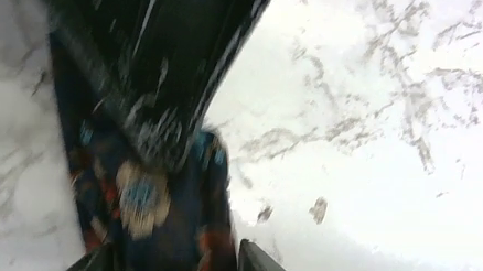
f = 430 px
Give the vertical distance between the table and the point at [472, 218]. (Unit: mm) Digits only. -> 0
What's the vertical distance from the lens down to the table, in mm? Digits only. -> 159
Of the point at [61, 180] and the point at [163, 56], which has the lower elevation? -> point at [61, 180]
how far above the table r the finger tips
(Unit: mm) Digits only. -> 24
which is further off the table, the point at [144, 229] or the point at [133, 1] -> point at [133, 1]
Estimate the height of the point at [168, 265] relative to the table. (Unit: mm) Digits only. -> 33
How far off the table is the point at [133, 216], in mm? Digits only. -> 28
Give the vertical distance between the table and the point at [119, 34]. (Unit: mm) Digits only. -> 49
